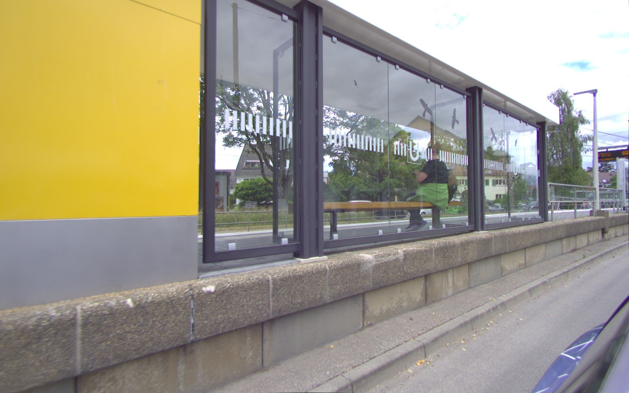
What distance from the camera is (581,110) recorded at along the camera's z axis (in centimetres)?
3746

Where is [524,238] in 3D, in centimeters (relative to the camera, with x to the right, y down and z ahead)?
(390, 80, 590)

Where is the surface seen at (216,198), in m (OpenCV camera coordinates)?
(-0.73, 0.05, 2.54)

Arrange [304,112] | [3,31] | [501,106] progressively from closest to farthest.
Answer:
[3,31]
[304,112]
[501,106]

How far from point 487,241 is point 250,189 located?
37435 millimetres

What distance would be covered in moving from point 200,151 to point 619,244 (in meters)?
12.2

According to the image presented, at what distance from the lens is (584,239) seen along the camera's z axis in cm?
884

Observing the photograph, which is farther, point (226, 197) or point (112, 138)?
point (226, 197)

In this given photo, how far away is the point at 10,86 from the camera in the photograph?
1.72 metres

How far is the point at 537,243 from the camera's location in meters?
6.60

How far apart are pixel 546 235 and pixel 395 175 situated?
504 cm

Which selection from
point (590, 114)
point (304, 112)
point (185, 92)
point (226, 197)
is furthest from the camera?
point (226, 197)

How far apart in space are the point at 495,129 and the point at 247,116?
27.1ft

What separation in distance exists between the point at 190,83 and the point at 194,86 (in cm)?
4

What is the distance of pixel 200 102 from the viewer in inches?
93.7

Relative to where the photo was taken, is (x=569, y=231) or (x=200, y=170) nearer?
(x=200, y=170)

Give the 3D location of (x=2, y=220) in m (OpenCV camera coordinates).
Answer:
(-1.60, 0.14, 1.69)

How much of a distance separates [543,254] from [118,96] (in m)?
8.09

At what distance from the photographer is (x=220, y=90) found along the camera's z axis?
2.52m

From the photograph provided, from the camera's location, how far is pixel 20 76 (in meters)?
1.75

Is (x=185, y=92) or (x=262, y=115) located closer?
(x=185, y=92)

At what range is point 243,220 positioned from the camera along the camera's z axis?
17115 millimetres

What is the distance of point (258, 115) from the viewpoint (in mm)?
2739
